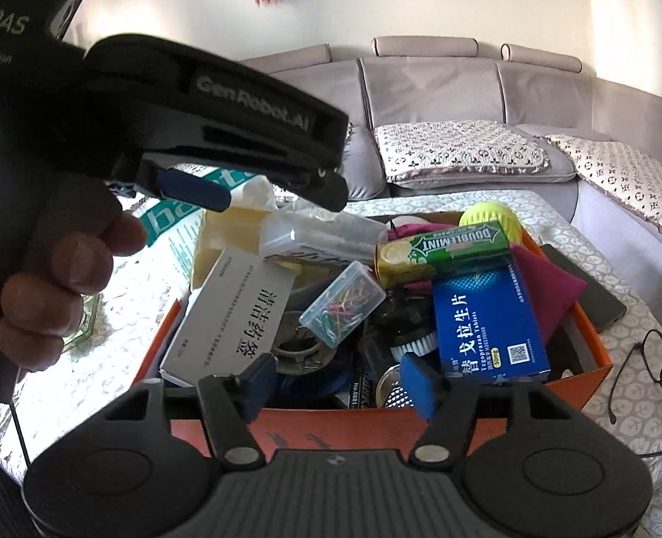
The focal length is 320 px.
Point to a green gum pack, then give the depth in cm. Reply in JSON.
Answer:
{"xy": [446, 247], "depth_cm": 13.6}

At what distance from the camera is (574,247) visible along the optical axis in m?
0.299

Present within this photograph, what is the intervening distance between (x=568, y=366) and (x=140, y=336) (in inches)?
14.61

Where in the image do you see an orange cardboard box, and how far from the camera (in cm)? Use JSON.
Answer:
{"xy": [593, 374], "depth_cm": 10.1}

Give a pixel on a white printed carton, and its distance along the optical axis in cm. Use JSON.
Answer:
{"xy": [240, 312], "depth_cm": 15.1}

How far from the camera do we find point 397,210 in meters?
0.417

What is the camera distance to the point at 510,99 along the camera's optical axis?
3.599ft

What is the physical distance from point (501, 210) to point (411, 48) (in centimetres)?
126.0

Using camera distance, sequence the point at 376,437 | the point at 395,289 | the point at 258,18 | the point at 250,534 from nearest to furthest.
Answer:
the point at 250,534, the point at 376,437, the point at 395,289, the point at 258,18

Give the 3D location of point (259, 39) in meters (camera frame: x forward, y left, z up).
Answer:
(1.088, 0.307, 0.980)

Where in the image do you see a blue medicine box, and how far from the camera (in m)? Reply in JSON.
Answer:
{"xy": [485, 320], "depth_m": 0.122}

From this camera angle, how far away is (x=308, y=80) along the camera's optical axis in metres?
1.139

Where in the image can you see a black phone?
(587,290)

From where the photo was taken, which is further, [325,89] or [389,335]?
[325,89]

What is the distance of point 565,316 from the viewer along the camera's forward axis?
13.7 centimetres

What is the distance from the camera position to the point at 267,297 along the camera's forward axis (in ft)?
0.527

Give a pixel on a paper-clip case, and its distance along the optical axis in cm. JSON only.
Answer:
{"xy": [342, 303], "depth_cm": 14.1}

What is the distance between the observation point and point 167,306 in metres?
0.332

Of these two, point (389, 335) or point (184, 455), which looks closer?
point (184, 455)

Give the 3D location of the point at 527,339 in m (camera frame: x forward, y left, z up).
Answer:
(0.109, -0.078, -0.027)

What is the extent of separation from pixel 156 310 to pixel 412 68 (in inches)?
50.25

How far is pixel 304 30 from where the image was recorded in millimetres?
1070

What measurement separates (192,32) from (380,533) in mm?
1615
